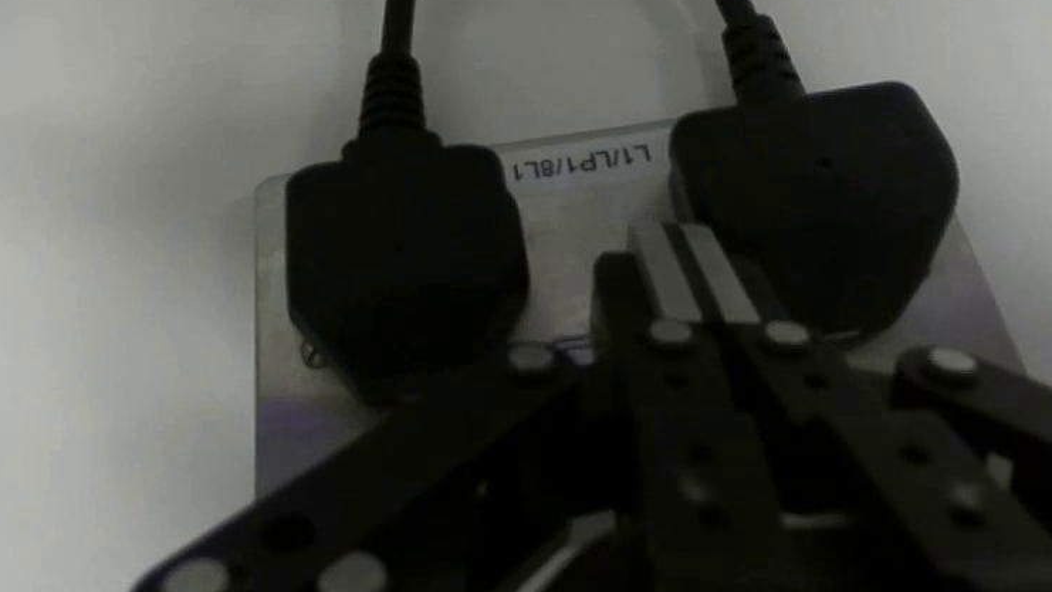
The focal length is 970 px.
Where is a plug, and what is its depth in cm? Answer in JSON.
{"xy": [403, 216], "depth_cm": 18.5}
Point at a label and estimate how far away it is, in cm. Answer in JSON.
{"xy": [599, 159], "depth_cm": 21.6}
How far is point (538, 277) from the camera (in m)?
0.20
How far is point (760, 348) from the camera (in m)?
0.12
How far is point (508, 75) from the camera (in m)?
0.23
